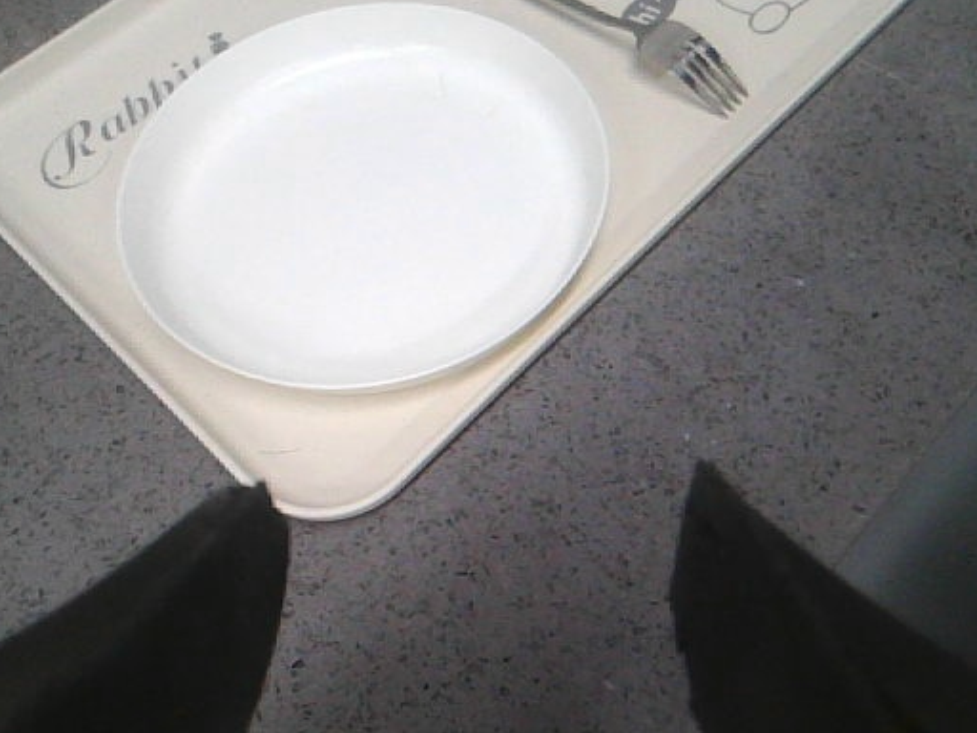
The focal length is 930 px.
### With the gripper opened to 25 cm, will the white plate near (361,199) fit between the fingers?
yes

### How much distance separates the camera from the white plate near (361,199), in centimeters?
36.4

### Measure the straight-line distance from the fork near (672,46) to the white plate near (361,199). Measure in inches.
5.4

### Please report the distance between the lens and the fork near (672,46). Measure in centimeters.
37.4

